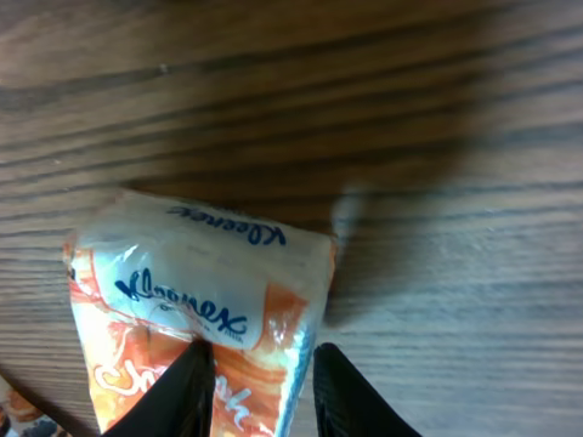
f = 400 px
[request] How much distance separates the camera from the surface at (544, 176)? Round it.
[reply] 7 centimetres
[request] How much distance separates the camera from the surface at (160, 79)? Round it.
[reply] 8 centimetres
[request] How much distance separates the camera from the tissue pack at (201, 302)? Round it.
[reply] 8 centimetres
